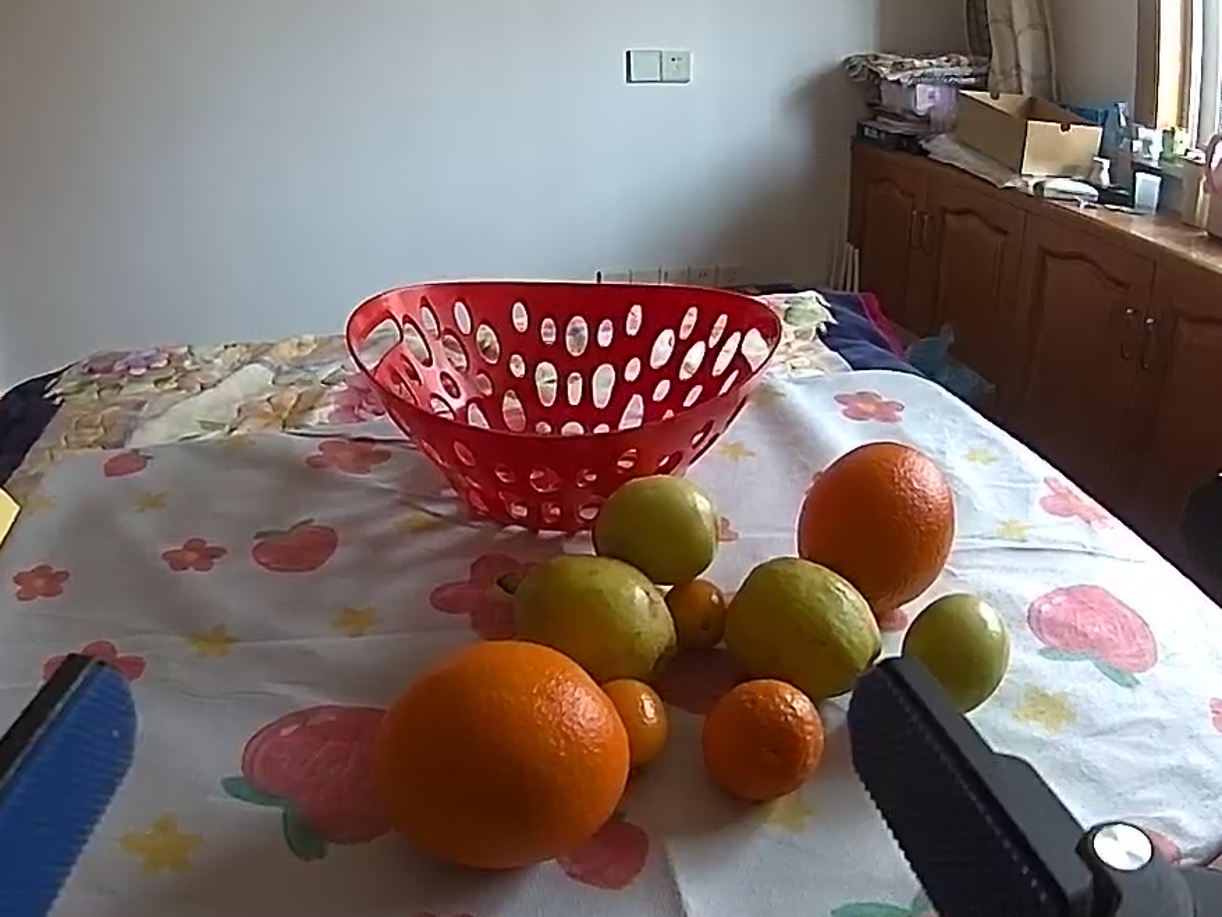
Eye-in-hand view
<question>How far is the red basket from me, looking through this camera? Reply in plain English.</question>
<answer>The distance between the lens and the red basket is 585 millimetres.</answer>
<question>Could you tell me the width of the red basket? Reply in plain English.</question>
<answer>To fit around the red basket, the fingers should spread 178 millimetres.</answer>
